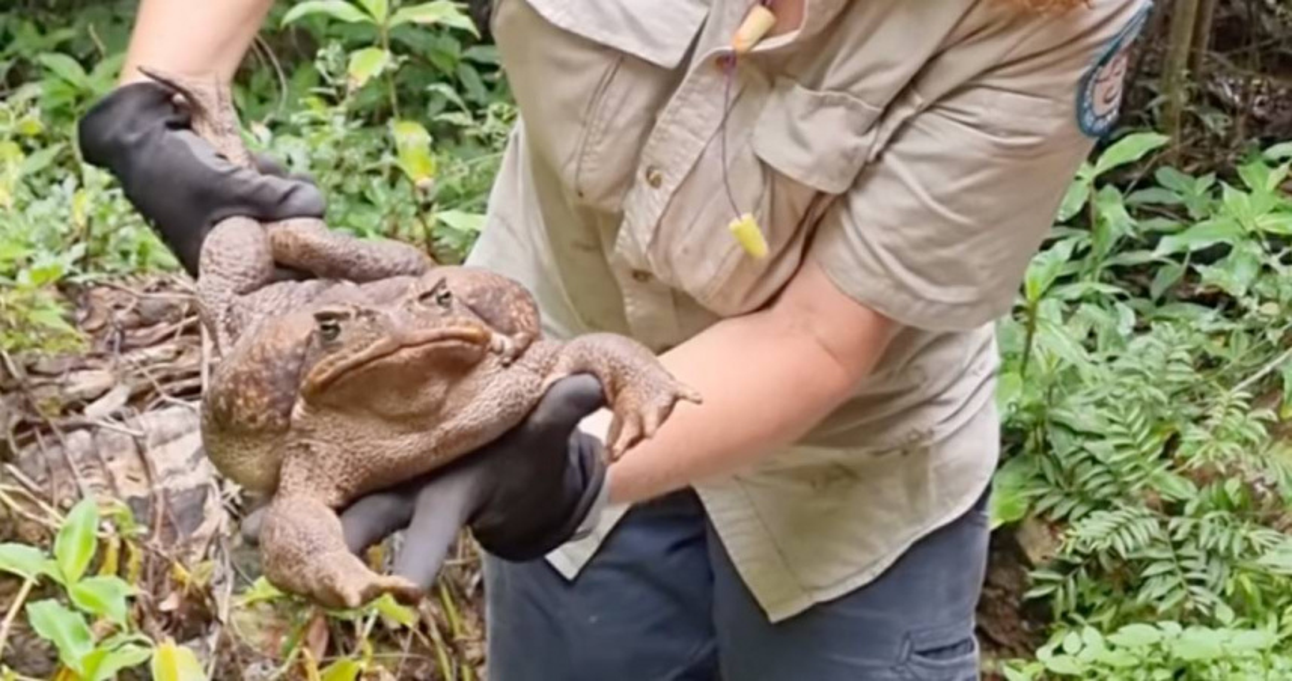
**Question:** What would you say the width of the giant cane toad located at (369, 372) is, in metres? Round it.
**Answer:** Maybe 0.22 metres.

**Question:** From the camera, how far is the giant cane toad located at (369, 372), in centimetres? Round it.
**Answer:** Looks like 179 centimetres.

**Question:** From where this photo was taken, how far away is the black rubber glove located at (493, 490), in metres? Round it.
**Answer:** I'd say 1.88 metres.

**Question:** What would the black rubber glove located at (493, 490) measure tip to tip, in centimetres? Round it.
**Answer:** I make the black rubber glove located at (493, 490) about 22 centimetres.

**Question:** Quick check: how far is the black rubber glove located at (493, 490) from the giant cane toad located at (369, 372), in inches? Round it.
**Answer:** 5 inches or so.

